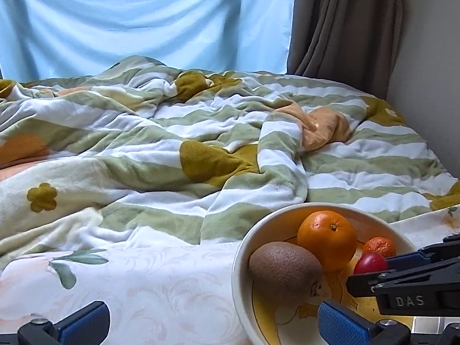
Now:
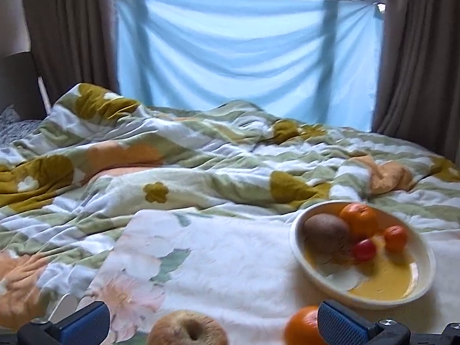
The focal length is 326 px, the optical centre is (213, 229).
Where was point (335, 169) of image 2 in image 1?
[258, 126]
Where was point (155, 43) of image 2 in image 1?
[34, 7]
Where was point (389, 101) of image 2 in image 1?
[307, 39]
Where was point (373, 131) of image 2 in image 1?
[292, 72]
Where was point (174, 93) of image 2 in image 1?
[60, 60]
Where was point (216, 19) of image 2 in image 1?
out of view
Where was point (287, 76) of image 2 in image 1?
[187, 22]
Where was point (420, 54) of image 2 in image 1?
out of view
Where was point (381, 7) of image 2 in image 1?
out of view
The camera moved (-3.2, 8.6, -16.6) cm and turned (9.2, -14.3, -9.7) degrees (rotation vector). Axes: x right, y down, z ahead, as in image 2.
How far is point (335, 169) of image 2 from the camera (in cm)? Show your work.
Match in image 1: (258, 126)
Lens distortion: too large to triangulate
Depth by eye ~ 94.8 cm
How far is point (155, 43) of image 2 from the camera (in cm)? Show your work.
Match in image 1: (34, 7)
Lens distortion: too large to triangulate
Depth by eye ~ 139.8 cm
